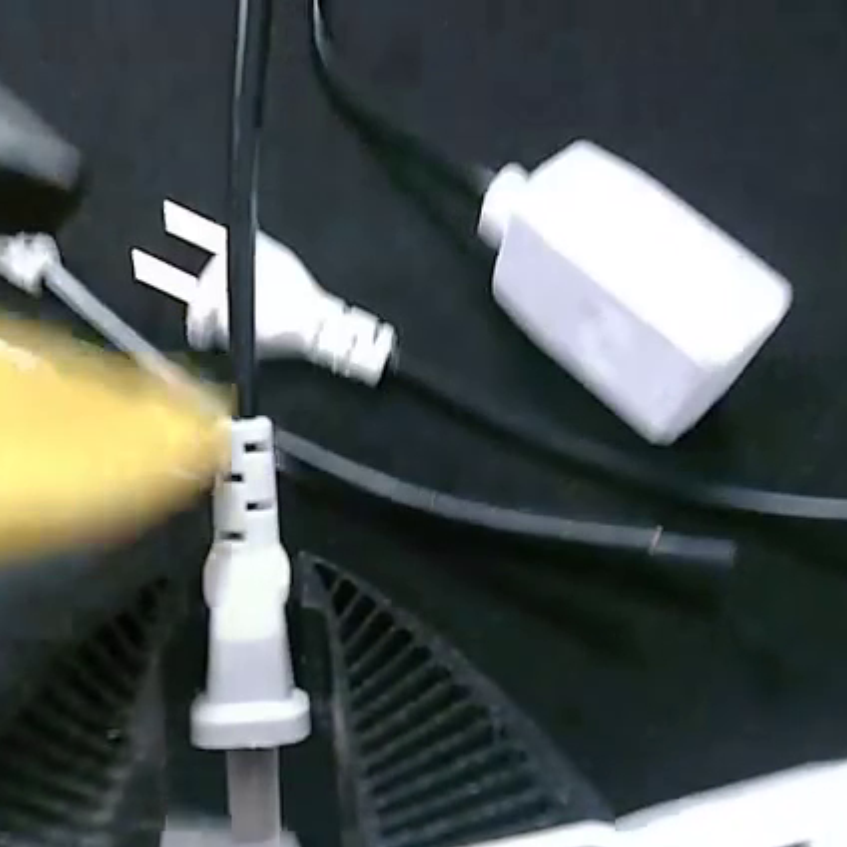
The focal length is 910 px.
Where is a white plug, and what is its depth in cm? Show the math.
Pixel: (650, 304)
Endpoints: (494, 182), (738, 377)
Size in the image = sqrt((738 - 494)**2 + (377 - 182)**2) = 312 px
Physical size ~ 5.7 cm
Depth = focal length * physical size / size in the image = 910 * 5.7 / 312 = 16.6 cm
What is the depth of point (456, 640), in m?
0.159
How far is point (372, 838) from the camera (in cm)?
8.3
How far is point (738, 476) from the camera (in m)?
0.170
